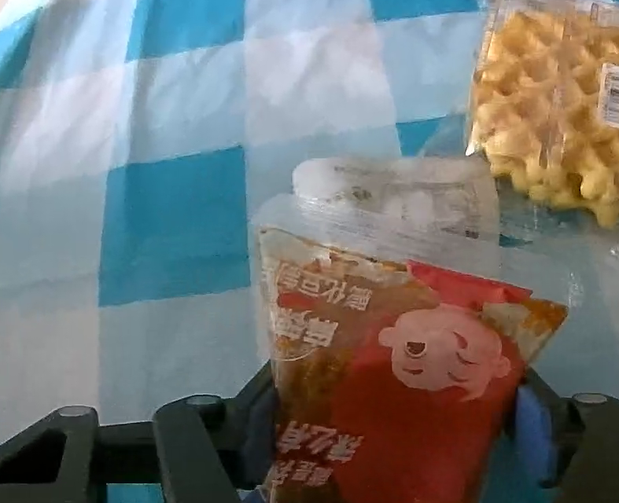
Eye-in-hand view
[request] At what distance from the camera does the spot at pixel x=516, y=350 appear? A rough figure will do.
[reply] Roughly 118 millimetres
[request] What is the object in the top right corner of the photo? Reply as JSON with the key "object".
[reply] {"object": "waffle in a clear wrapper"}
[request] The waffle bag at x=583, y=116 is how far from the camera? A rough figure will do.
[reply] Roughly 168 millimetres
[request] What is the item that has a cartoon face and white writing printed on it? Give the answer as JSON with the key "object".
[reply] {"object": "red snack packet"}
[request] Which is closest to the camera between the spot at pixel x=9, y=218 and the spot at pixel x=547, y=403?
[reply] The spot at pixel x=547, y=403
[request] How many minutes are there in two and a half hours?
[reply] 150 minutes
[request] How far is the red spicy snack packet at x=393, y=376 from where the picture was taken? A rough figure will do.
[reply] Roughly 120 millimetres
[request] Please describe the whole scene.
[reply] Several packaged items lie on a checked cloth, seen from a camera near a robot's gripper. A colourful food packet is between the dark jaws at the bottom, with a pale clear-looking package just behind it. Another wrapped food item is off to one side.
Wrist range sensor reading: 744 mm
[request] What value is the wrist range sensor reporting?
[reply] The wrist range sensor reads 744 mm.
